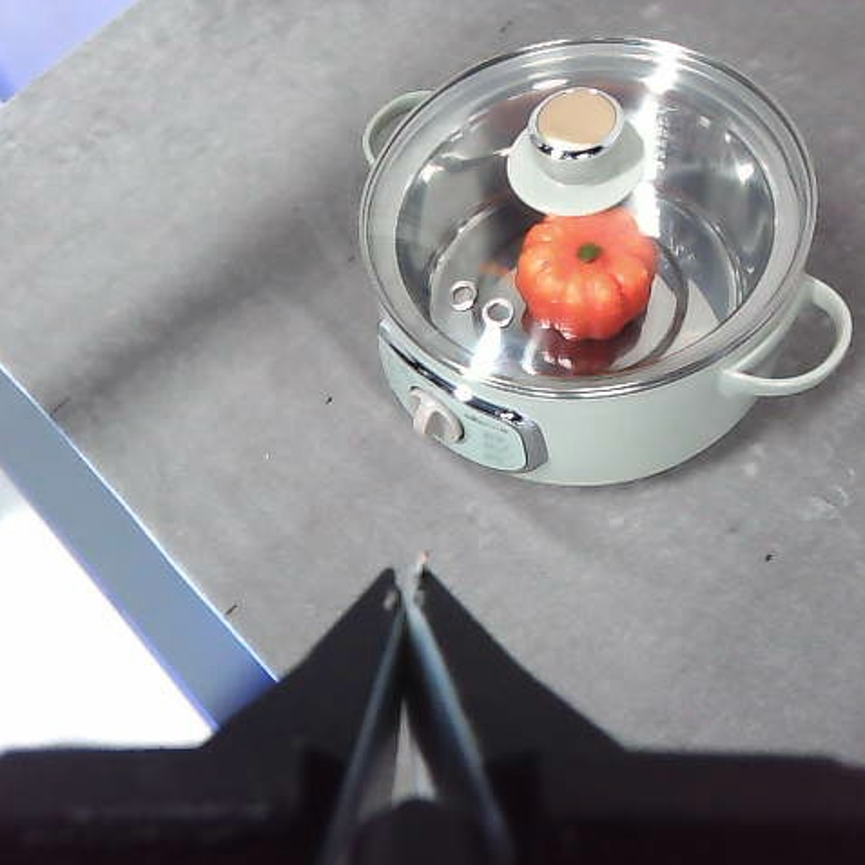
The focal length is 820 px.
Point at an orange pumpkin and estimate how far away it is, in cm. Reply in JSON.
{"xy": [588, 274], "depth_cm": 46.6}
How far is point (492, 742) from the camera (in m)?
0.079
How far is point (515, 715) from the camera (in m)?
0.085
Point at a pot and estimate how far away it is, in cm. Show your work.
Position in the image: (592, 434)
Opposite edges: (380, 316), (817, 202)
Size in the image = sqrt((817 - 380)^2 + (316 - 202)^2) = 452 px
Physical size ≈ 22.9 cm
Depth = focal length * physical size / size in the image = 820 * 22.9 / 452 = 41.5 cm
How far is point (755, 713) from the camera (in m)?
0.445
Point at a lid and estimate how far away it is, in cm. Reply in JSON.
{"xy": [437, 214], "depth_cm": 53.0}
